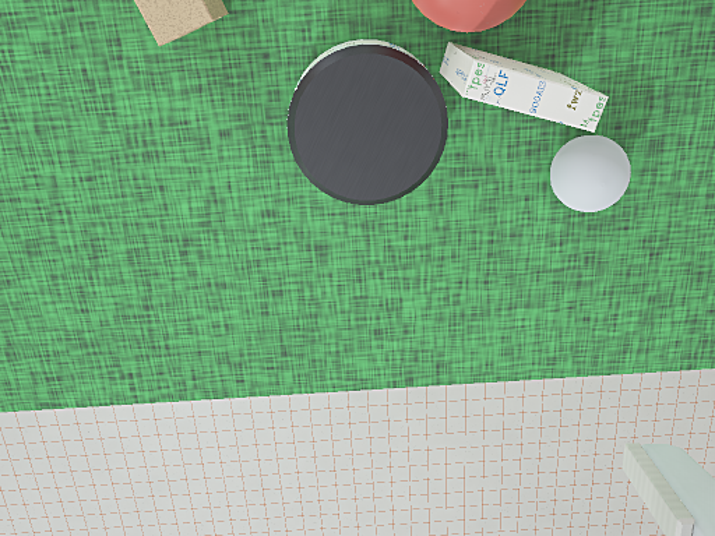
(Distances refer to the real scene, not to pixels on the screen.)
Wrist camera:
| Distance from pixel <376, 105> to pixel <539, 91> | 0.086 m |
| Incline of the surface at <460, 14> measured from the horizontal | 50 degrees |
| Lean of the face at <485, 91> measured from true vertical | 90 degrees |
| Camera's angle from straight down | 23 degrees |
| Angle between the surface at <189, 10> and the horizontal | 0 degrees |
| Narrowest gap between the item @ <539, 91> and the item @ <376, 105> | 0.005 m |
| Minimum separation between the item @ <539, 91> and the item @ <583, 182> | 0.021 m |
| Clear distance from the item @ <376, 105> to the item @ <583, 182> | 0.064 m |
